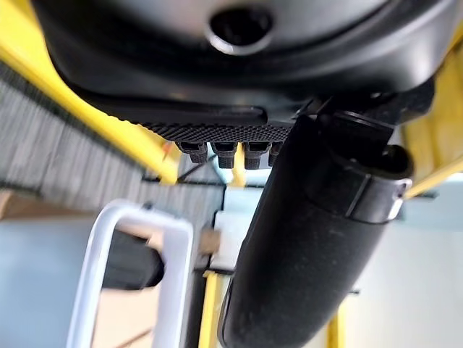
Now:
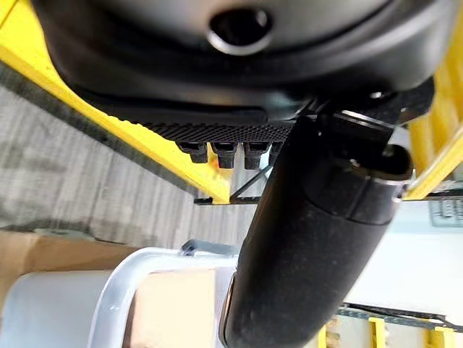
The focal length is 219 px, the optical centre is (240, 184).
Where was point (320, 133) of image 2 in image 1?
on the gripper
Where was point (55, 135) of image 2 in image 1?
[9, 104]
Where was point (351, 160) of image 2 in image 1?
on the gripper
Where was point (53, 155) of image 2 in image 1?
[7, 122]
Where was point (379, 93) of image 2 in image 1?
on the gripper
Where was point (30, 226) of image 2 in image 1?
out of view
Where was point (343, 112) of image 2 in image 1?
on the gripper
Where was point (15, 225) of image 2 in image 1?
out of view
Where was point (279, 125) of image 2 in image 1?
on the gripper
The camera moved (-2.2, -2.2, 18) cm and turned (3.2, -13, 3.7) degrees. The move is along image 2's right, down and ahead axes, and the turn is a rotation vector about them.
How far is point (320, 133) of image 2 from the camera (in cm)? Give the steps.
Match in image 1: it moves with the camera, so can't triangulate
Estimated depth ≈ 6.0 cm
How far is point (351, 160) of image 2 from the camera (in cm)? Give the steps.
Match in image 1: it moves with the camera, so can't triangulate
Estimated depth ≈ 5.7 cm
